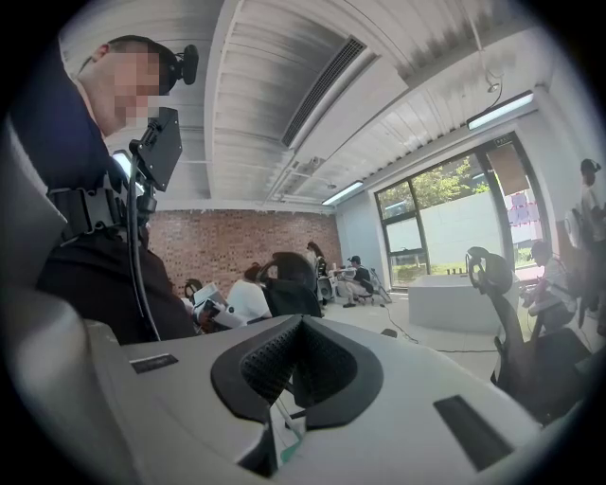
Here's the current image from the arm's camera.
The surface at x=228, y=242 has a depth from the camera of 3.62 m.
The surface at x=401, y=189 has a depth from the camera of 3.58 m.
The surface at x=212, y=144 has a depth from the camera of 1.83 m.
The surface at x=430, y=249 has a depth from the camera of 2.96 m.
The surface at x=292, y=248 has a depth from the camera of 4.51 m.
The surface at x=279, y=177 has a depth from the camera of 3.07 m.
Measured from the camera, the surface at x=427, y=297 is 1.73 m away.
